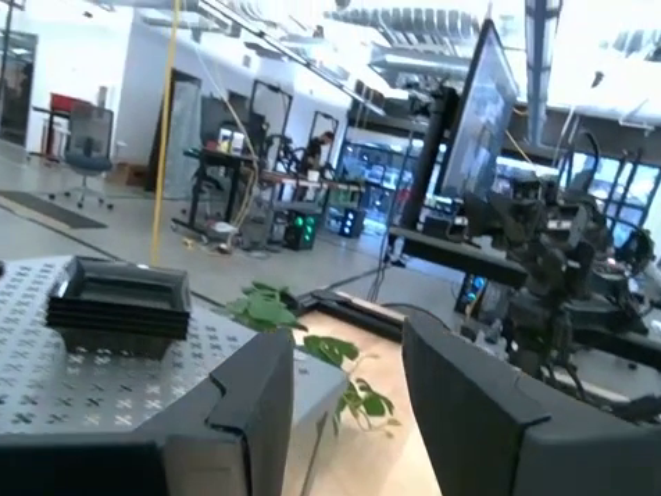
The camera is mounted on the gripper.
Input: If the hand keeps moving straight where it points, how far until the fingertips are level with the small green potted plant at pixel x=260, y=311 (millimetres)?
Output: 262 mm.
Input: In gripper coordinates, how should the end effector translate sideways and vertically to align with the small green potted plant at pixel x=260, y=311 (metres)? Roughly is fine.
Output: Left: 0.05 m and down: 0.13 m.
